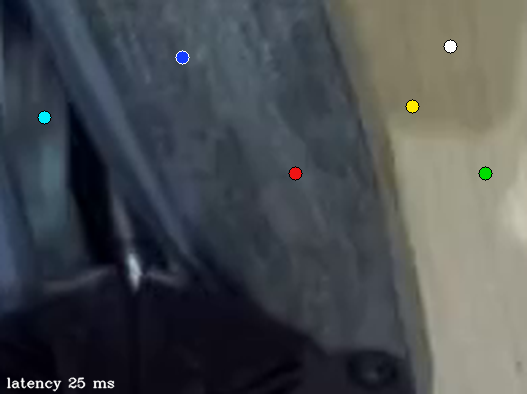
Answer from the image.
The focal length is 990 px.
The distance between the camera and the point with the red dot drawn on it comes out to 21.9 cm.
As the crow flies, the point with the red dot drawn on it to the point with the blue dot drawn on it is 4.4 cm.
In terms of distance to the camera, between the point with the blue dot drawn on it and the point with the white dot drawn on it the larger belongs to the point with the white dot drawn on it.
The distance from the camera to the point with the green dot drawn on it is 26.1 cm.
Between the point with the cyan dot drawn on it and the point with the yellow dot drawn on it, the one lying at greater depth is the point with the yellow dot drawn on it.
